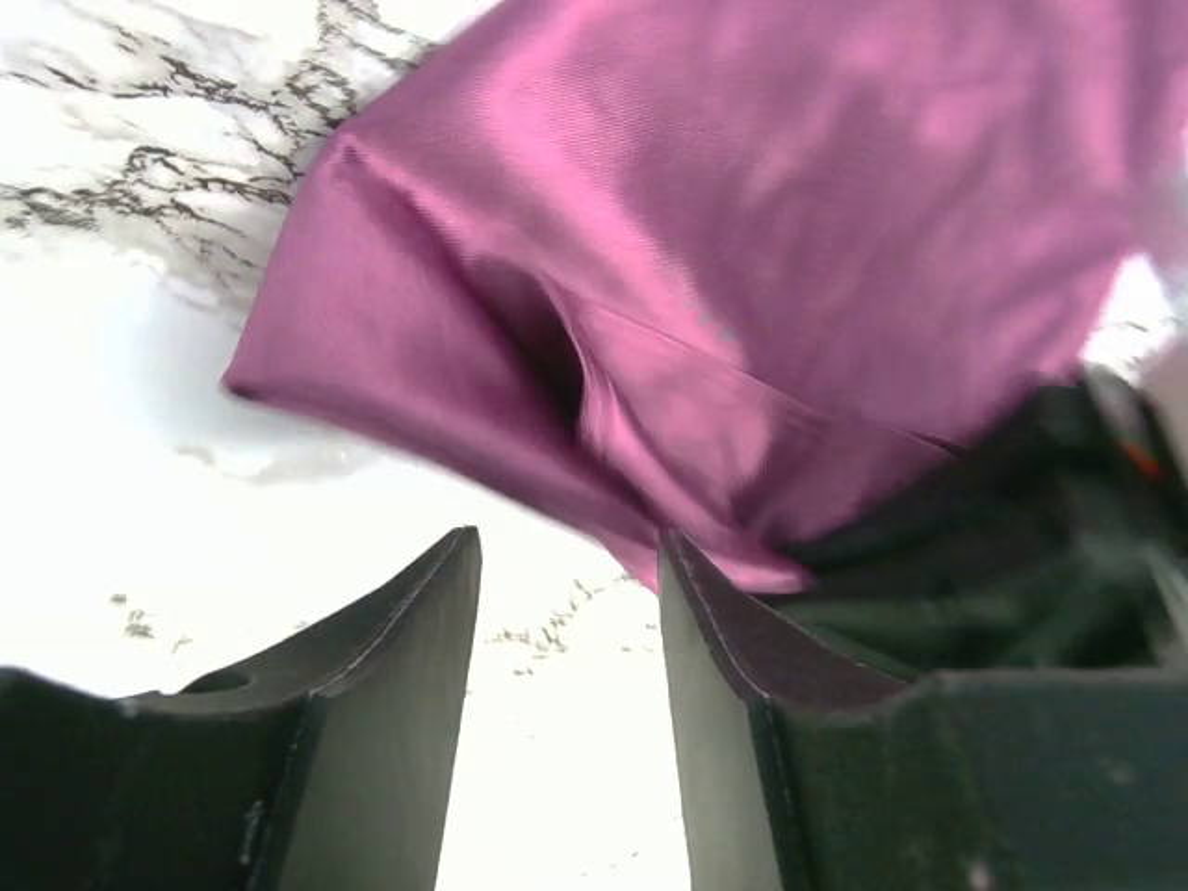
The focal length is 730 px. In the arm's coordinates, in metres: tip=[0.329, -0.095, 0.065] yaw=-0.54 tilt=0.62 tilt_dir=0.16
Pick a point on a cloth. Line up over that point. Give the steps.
Cloth: pixel (695, 268)
Where the gripper would land: (504, 472)
Offset right in the picture ~ 0.059 m
Offset up in the picture ~ 0.040 m
Picture right, in the arm's axes = (cos(yaw), sin(yaw)) = (cos(-0.54), sin(-0.54)) = (0.858, -0.514)
Picture up, in the arm's axes = (-sin(yaw), cos(yaw)) = (0.514, 0.858)
Move = offset right * picture right + offset up * picture up = 0.059 * (0.858, -0.514) + 0.040 * (0.514, 0.858) = (0.071, 0.004) m
Target = tip + move = (0.329, -0.095) + (0.071, 0.004) = (0.400, -0.091) m
Distance to move = sqrt(0.071**2 + 0.004**2) = 0.071 m
Lined up before moving (within 0.02 m)? 0.071 >= 0.02, so no
